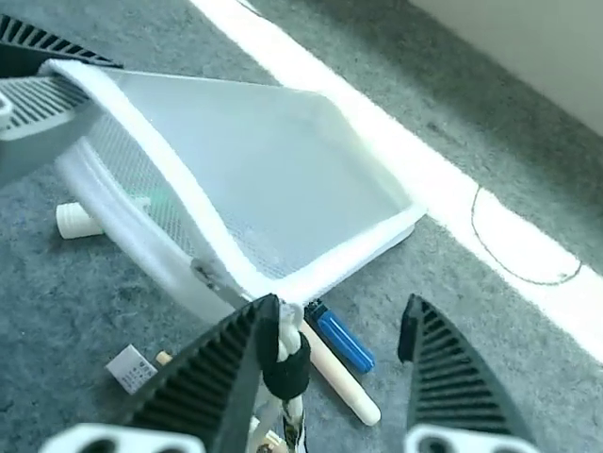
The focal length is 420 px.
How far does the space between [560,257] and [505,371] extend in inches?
4.36

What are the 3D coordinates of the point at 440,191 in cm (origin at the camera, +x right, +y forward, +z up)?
(9.9, 32.9, 2.8)

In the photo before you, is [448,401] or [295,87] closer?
[448,401]

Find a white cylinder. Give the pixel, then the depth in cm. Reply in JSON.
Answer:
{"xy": [75, 218], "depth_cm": 23.5}

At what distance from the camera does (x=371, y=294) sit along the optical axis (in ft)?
0.891

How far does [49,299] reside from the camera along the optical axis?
0.751ft

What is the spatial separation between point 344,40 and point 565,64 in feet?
0.674

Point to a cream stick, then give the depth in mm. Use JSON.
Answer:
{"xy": [342, 381], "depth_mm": 231}

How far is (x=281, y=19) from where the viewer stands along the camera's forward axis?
388 millimetres

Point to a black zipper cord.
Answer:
(286, 366)

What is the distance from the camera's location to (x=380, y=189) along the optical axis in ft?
1.026

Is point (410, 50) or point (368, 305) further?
point (410, 50)

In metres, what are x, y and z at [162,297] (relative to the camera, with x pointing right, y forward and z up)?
(-0.086, 0.242, -0.040)

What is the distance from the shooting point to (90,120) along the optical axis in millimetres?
145

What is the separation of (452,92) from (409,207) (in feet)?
0.488

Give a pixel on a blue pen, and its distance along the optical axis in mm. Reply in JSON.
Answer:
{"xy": [344, 342], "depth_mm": 240}

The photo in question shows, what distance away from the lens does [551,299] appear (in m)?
0.300

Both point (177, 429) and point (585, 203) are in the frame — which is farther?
point (585, 203)

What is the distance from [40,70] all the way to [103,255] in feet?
0.427

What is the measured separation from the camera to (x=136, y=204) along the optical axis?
14.1 cm

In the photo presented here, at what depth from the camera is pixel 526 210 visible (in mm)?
339
